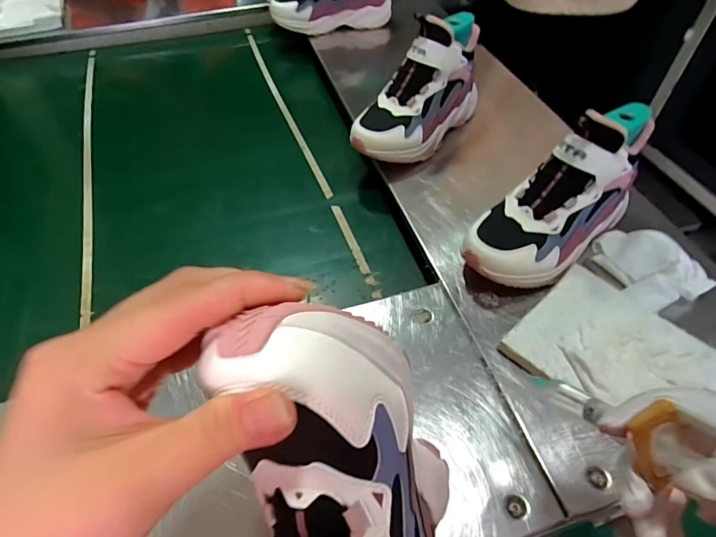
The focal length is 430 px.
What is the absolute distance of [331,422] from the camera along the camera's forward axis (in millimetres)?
153

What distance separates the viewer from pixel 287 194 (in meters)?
0.614

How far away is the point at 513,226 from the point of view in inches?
17.19

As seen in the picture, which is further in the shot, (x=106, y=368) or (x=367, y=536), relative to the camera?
(x=367, y=536)

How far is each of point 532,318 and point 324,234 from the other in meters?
0.272

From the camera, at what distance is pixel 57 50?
87.1 centimetres

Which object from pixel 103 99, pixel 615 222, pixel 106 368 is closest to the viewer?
pixel 106 368

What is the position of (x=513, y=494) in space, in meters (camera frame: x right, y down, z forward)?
(0.122, 0.177, 0.340)

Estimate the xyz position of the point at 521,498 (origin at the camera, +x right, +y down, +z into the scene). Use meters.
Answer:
(0.128, 0.179, 0.338)

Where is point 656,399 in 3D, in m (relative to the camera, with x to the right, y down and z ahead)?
(0.154, 0.068, 0.225)

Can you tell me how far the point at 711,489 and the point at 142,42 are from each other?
1119mm

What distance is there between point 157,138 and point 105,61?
7.13 inches

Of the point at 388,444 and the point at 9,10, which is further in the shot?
the point at 9,10

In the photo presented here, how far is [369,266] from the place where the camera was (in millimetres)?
524

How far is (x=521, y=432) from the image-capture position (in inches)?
14.57

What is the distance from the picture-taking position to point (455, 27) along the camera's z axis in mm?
542

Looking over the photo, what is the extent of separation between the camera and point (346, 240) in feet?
1.812

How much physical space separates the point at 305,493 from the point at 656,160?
1.903 m

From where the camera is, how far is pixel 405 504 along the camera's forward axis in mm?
188

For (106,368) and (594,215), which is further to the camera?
(594,215)

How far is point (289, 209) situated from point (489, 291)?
0.935ft

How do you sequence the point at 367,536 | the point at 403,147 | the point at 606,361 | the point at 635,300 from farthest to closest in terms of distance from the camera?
the point at 403,147
the point at 635,300
the point at 606,361
the point at 367,536

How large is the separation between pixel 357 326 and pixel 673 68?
5.941 feet
